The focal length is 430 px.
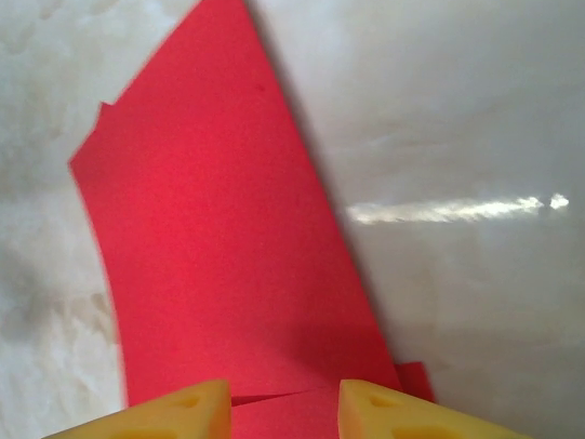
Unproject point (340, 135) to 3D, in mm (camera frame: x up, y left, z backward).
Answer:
(18, -10, -92)

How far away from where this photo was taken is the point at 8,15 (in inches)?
6.95

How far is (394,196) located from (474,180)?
15 mm

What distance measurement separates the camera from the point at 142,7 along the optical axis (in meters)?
0.126

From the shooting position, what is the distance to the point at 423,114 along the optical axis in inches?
3.19

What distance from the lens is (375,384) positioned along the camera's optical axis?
0.085 metres

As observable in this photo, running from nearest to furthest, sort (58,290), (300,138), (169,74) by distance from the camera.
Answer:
(300,138) < (169,74) < (58,290)

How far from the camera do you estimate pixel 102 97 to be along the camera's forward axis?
143 mm

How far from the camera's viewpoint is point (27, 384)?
0.691 feet

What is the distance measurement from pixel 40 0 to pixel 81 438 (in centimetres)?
16.3

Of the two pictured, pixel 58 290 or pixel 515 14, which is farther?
pixel 58 290

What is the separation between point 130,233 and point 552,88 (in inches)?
4.75

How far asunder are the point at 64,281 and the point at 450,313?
156 mm

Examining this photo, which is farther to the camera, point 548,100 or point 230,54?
point 230,54

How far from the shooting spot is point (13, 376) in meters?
0.220

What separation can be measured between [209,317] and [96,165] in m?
0.070

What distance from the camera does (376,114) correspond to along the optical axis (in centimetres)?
8.6

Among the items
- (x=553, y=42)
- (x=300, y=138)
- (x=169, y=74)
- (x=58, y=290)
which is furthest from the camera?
(x=58, y=290)

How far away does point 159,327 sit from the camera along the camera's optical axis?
0.134 m

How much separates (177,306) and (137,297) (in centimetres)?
2.2

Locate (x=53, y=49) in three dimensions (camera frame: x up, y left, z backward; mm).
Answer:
(63, 89, -158)

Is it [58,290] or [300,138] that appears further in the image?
[58,290]

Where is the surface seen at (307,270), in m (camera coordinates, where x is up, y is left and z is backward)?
(-0.012, -0.003, -0.098)
